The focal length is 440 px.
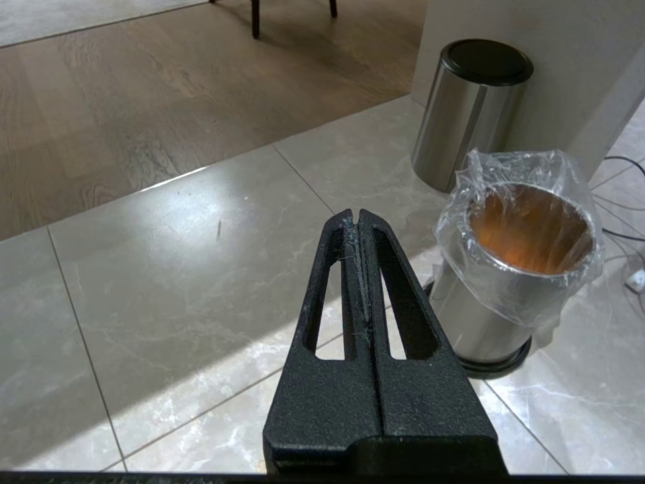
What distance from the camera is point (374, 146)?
4.184 ft

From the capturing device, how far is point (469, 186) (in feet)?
2.226

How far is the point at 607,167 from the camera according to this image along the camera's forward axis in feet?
4.043

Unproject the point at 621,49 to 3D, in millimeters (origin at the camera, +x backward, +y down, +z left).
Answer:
(-859, -376, -583)

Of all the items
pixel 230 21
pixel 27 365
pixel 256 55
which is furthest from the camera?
pixel 230 21

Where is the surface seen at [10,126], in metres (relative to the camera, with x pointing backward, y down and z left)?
(-1.295, -0.346, 0.931)

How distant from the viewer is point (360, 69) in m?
1.577

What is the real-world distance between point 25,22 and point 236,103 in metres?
1.051

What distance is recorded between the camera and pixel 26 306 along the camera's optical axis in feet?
2.892

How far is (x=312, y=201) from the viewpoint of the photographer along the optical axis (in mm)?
1121

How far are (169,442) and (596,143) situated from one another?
1.058 meters

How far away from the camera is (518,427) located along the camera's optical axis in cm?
76.0

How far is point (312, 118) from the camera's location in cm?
136.4

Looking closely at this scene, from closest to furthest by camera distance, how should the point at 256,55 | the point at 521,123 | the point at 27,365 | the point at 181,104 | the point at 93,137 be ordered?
the point at 27,365 → the point at 521,123 → the point at 93,137 → the point at 181,104 → the point at 256,55

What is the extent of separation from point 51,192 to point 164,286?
1.498 ft

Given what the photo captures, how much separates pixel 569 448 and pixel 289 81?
1298mm

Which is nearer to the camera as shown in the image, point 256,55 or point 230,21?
point 256,55

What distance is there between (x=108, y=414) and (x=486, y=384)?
677mm

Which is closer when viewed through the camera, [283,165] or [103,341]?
[103,341]

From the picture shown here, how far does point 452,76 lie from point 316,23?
1.074 meters

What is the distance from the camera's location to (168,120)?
1335 mm

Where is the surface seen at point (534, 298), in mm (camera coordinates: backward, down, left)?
(-606, 79, -293)
